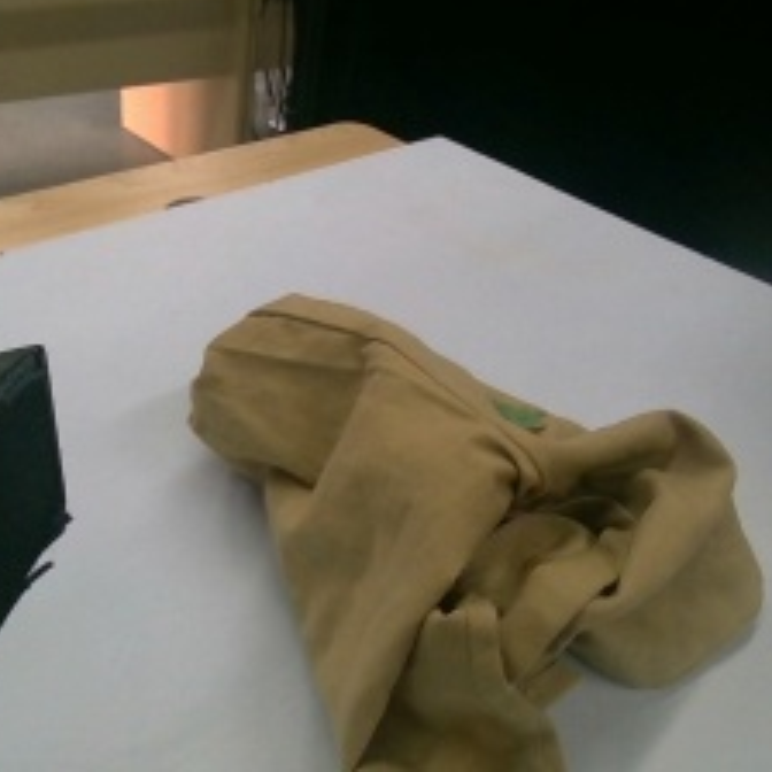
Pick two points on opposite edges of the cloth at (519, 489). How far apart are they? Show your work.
Real span ≈ 13.9 cm
Opposite edges: (289, 592), (686, 416)
Span in the image = √((686 − 289)² + (592 − 416)²) = 434 px
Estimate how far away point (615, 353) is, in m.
0.427
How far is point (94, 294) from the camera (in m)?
0.402
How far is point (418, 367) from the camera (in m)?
0.238
